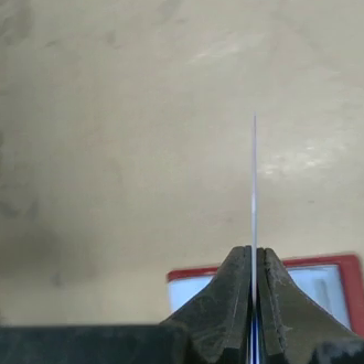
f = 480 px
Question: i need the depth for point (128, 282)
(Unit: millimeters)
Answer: 426 mm.

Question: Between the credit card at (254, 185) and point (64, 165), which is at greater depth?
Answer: Point (64, 165).

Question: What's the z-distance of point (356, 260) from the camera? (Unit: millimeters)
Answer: 298 mm.

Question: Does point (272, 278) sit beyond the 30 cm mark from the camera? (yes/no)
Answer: No.

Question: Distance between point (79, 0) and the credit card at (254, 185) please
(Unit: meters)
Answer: 0.23 m.

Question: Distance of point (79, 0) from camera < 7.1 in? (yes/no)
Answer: No.

